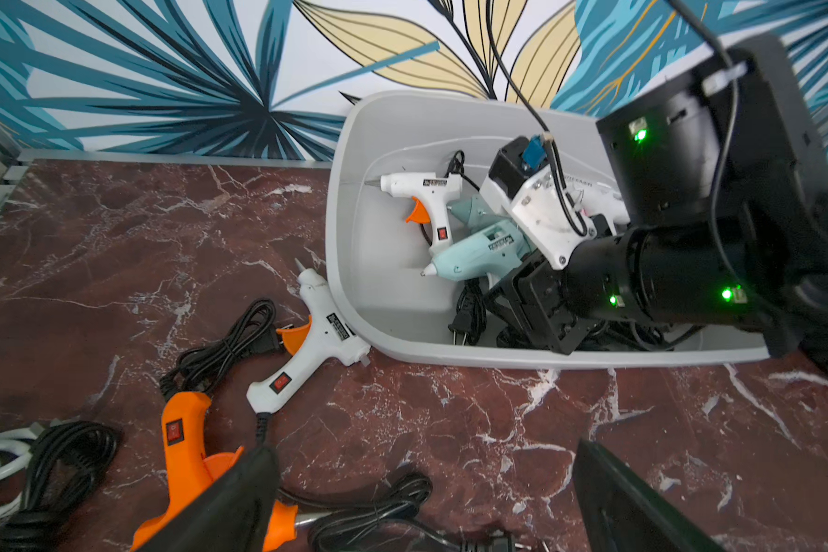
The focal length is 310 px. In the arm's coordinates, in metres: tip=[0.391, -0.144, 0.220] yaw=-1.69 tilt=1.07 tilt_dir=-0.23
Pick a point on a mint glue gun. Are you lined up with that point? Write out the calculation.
Mint glue gun: at (483, 252)
Going straight down, the gripper lands at: (375, 484)
Error right in the picture ≈ 0.089 m
Error up in the picture ≈ 0.190 m
Picture right, in the arm's axes = (cos(yaw), sin(yaw)) = (cos(-1.69), sin(-1.69)) = (-0.119, -0.993)
Picture up, in the arm's axes = (-sin(yaw), cos(yaw)) = (0.993, -0.119)
Move = error right × picture right + error up × picture up = 0.089 × (-0.119, -0.993) + 0.190 × (0.993, -0.119) = (0.178, -0.111) m
Goal = tip + move = (0.391, -0.144) + (0.178, -0.111) = (0.569, -0.255) m
Distance to move = √(0.178² + (-0.111)²) = 0.210 m
Lined up (within 0.02 m)? 0.210 ≥ 0.02, so no
